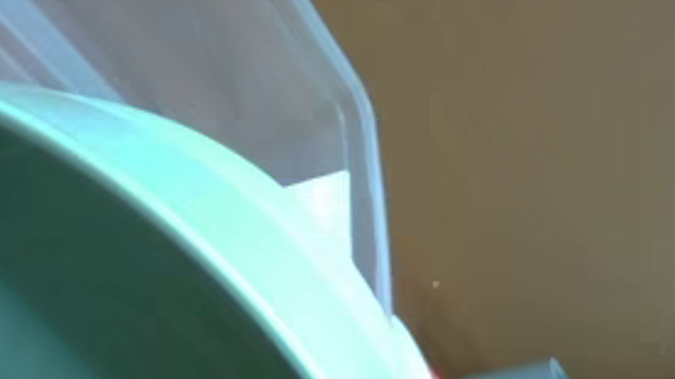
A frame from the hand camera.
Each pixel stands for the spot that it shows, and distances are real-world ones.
distance point (x=483, y=79) to point (x=429, y=184) - 12.3 cm.
point (x=517, y=343) camera range - 90.7 cm.
depth to point (x=483, y=79) - 65.5 cm.
true distance point (x=634, y=140) to point (x=331, y=182) - 40.4 cm.
